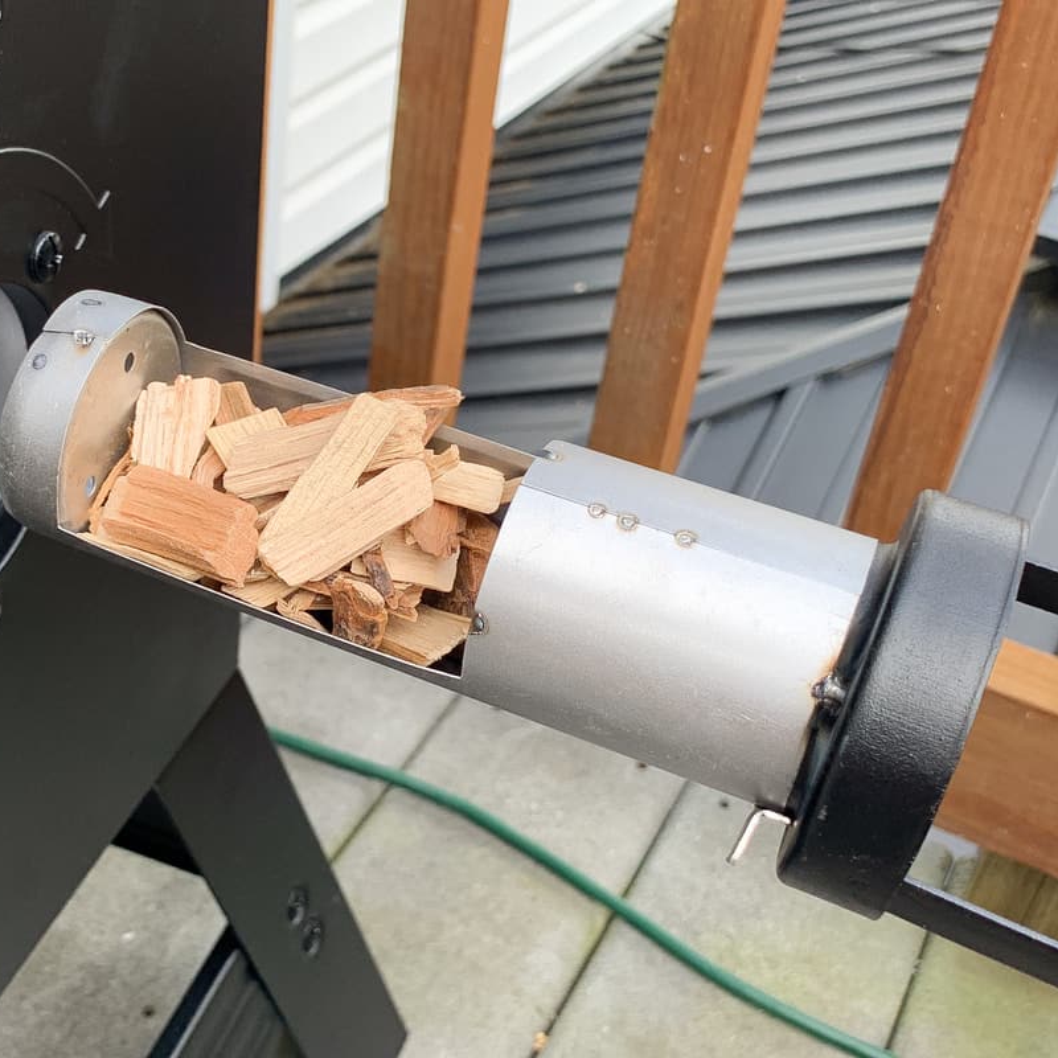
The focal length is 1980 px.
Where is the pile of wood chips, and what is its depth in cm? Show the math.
Pixel: (311, 508)
Endpoints: (118, 463), (489, 552)
Size in pixels = √((489 - 118)² + (552 - 463)²) = 382 px
Actual size ≈ 11.0 cm
Depth = focal length · actual size / size in pixels = 1980 · 11.0 / 382 = 57.0 cm
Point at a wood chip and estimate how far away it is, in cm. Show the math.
Pixel: (300, 451)
Endpoints: (228, 468), (423, 429)
Size in pixels = √((423 - 228)² + (468 - 429)²) = 199 px
Actual size ≈ 5.9 cm
Depth = focal length · actual size / size in pixels = 1980 · 5.9 / 199 = 58.7 cm
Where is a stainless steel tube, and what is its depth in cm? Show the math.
Pixel: (562, 571)
Endpoints: (16, 381), (823, 673)
Size in pixels = √((823 - 16)² + (673 - 381)²) = 858 px
Actual size ≈ 22.6 cm
Depth = focal length · actual size / size in pixels = 1980 · 22.6 / 858 = 52.2 cm
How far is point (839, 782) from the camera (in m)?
0.490
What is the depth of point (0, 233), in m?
0.581
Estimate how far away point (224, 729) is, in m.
0.830
